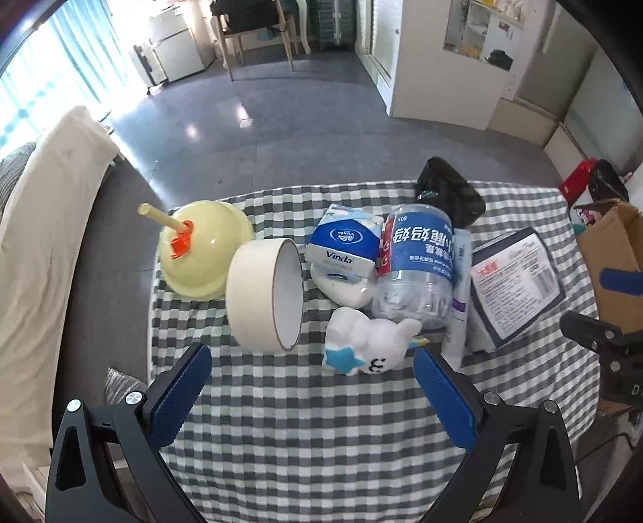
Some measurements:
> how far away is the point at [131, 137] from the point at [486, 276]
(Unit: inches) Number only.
80.9
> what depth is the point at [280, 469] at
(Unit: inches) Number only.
6.4
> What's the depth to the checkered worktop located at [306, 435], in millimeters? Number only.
174
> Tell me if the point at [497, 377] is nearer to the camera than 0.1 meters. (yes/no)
No.
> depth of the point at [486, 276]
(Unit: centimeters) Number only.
16.4
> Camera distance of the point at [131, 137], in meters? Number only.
1.221
